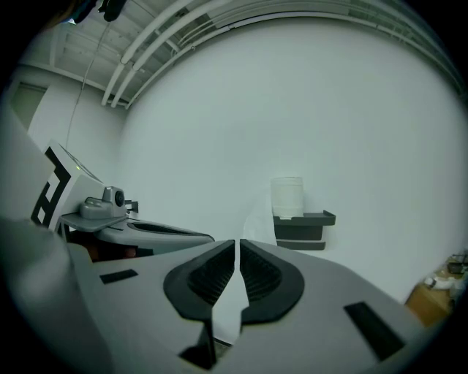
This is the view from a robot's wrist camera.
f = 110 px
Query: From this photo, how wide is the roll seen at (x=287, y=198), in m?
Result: 0.082 meters
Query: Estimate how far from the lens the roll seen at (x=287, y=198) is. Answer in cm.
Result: 24.9 centimeters
